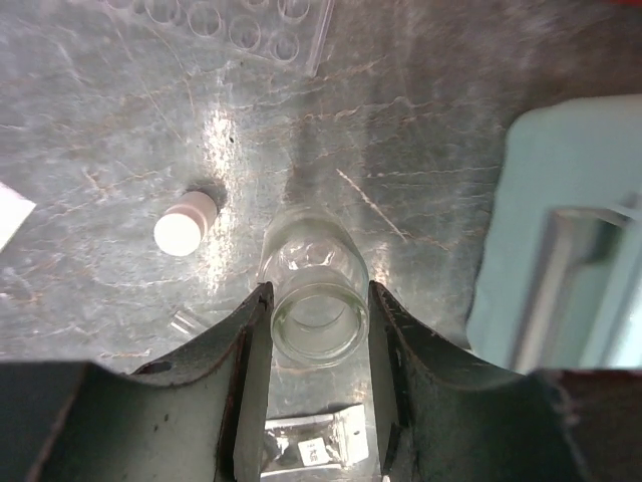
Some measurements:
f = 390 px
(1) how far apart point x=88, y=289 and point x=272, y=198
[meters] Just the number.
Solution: 0.14
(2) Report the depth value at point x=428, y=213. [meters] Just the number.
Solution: 0.26
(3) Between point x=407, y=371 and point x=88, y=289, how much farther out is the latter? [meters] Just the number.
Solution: 0.18
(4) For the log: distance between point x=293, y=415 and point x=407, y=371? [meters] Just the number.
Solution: 0.26
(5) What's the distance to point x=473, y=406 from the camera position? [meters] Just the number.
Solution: 0.05
